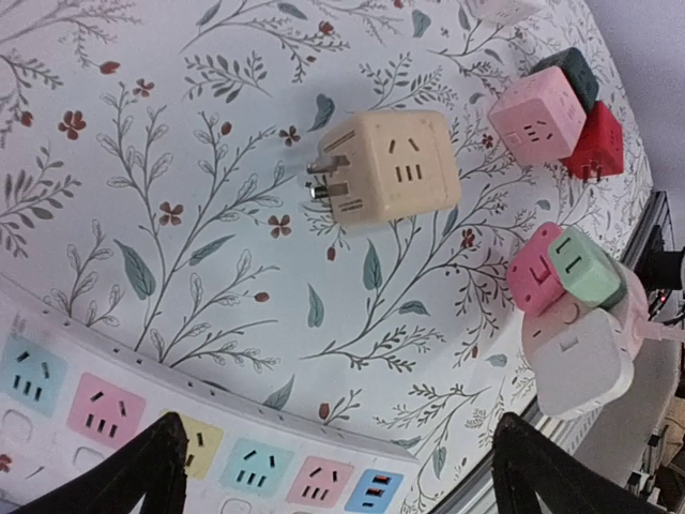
wrist view, how much up or down to line the jaws with the cream cube socket @ [386, 165]?
2.0 in up
What distance lies between the plug @ [589, 275] and the tips of the gripper?
Around 6.8 in
I need to center on the cream cube socket @ [386, 165]. Shift left or right?
Right
From the tips of the fingers, how far forward along the approach axis is the cream cube socket @ [386, 165]?
Around 4.5 in
